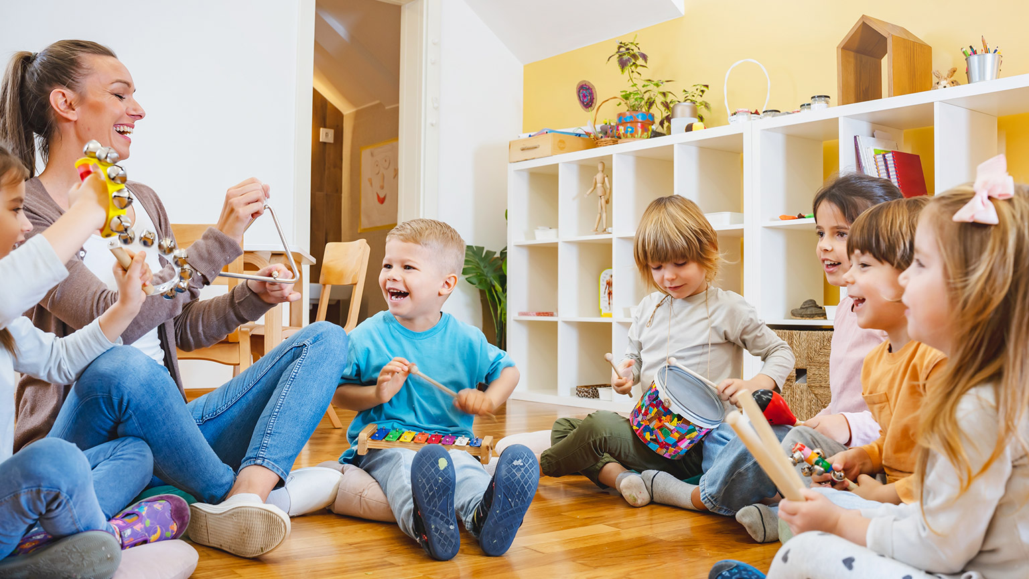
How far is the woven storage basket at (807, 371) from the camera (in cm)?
283.7
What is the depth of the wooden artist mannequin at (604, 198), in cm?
390.4
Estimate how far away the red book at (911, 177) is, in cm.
284.0
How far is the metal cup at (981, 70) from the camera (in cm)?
263.3
